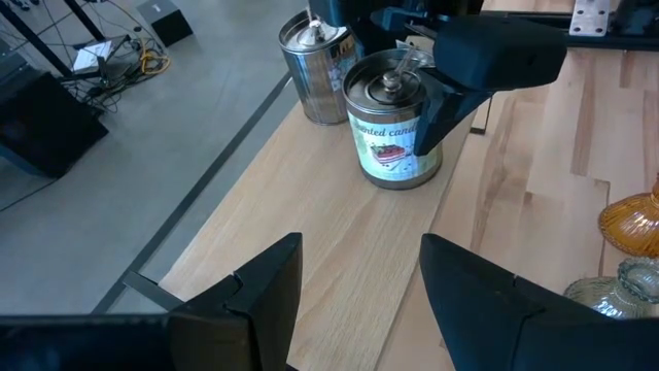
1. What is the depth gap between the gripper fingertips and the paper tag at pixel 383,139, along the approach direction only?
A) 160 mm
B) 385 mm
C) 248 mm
A)
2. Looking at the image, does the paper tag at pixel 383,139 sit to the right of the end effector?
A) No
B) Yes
B)
